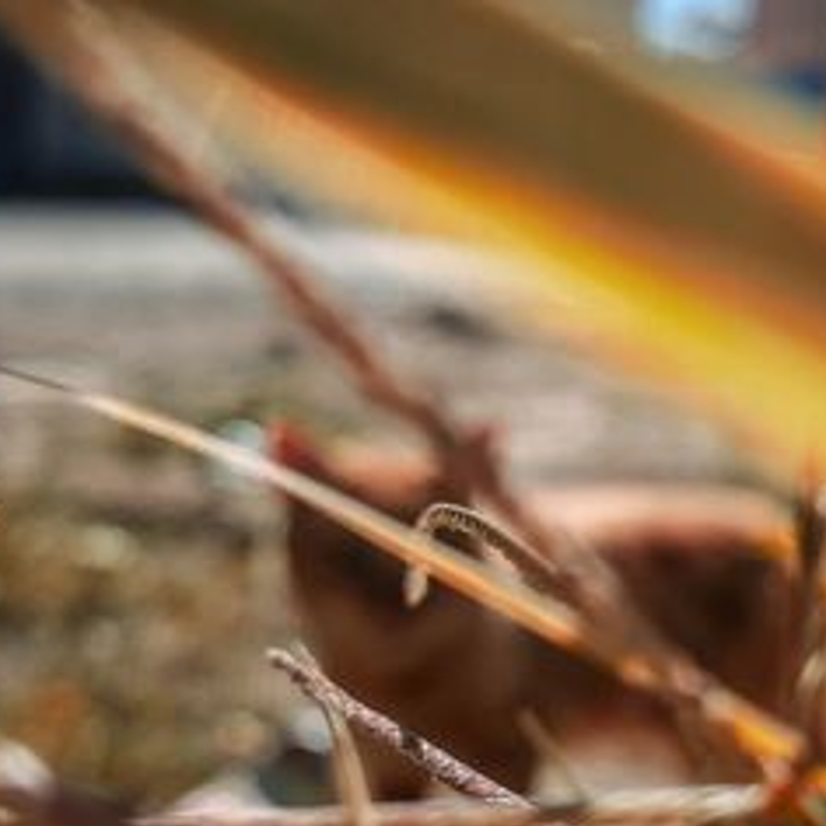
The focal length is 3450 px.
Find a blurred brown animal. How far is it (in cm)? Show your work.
Pixel: (505, 666)
Edge pixels: (309, 631), (799, 603)
Apparent span = √((799 − 309)² + (631 − 603)²) = 491 px
True span ≈ 28.9 cm
Distance = focal length × true span ÷ apparent span = 3450 × 28.9 ÷ 491 = 203.1 cm
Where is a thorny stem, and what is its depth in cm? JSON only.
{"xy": [229, 820], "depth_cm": 44.0}
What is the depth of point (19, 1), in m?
0.340
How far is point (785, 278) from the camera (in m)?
0.311
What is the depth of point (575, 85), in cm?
31.3
